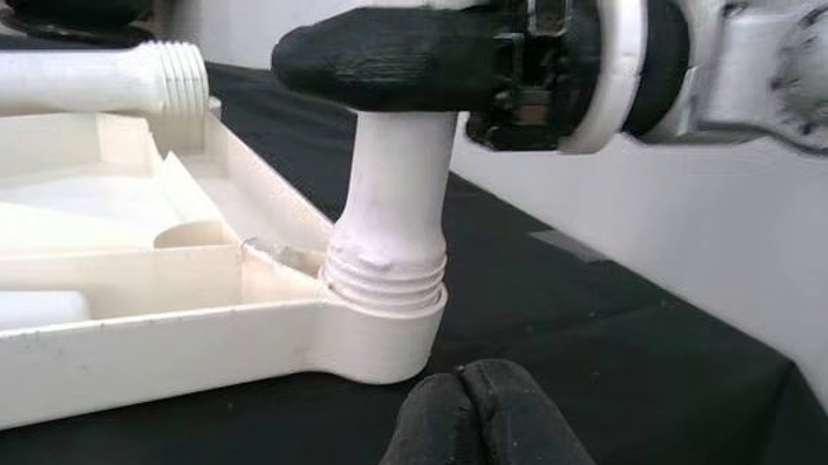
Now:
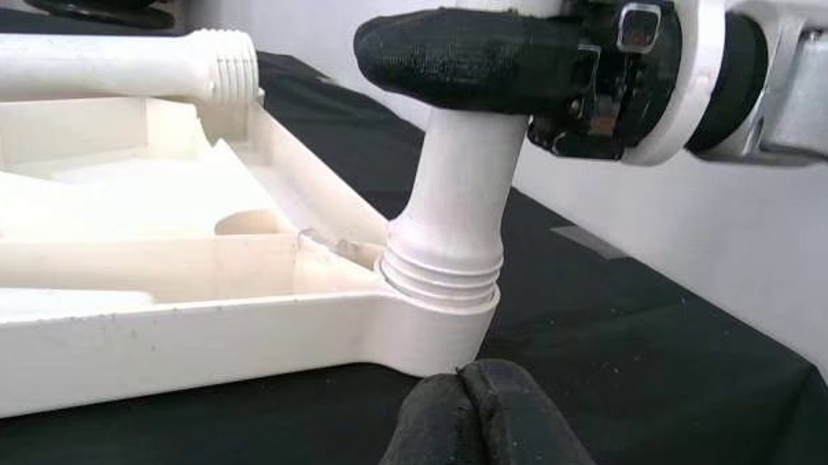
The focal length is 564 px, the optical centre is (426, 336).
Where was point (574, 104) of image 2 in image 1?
[501, 95]
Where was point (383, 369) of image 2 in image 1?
[332, 378]
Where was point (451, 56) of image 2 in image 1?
[366, 50]
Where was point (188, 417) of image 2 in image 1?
[120, 436]
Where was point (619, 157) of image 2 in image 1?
[555, 146]
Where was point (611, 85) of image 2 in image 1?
[539, 73]
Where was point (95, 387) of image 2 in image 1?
[19, 408]
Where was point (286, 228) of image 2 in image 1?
[230, 238]
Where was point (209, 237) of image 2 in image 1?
[147, 251]
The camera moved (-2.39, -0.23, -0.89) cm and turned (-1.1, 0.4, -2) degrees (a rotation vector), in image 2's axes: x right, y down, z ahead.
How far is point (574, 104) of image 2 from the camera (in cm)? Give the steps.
Same point in image 1: (501, 95)
Lens distortion: small
With the camera's turn undone = (501, 95) rotated by (1.1, -0.4, 2) degrees = (506, 85)
Disparity in x = 506 - 574 = -68 px
Pixels from centre = 506 - 426 = 80 px
Depth = (focal length · move right - pixels from centre · move ahead) / disparity = (564 · (-2.39) - 80 · (-0.89)) / (-68) = (-1347.96 - (-71.2)) / (-68) = -1276.76 / (-68) = 18.8 cm
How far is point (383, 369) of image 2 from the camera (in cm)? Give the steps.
Same point in image 1: (332, 378)
Lens distortion: small
With the camera's turn undone = (332, 378) rotated by (1.1, -0.4, 2) degrees = (327, 364)
Disparity in x = 327 - 383 = -56 px
Pixels from centre = 327 - 426 = -99 px
Depth = (focal length · move right - pixels from centre · move ahead) / disparity = (564 · (-2.39) - (-99) · (-0.89)) / (-56) = (-1347.96 - 88.11) / (-56) = -1436.07 / (-56) = 25.6 cm
